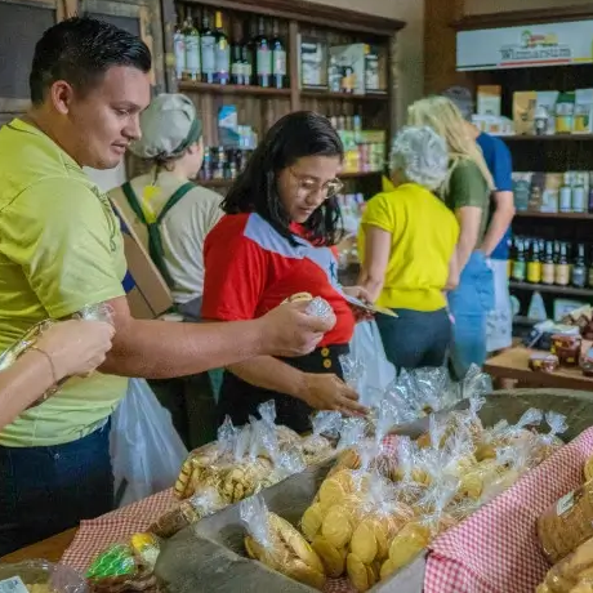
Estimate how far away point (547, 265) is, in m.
5.328
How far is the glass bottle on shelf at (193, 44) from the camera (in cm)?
407.8
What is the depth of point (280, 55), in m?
4.562
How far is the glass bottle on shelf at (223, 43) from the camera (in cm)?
422.3
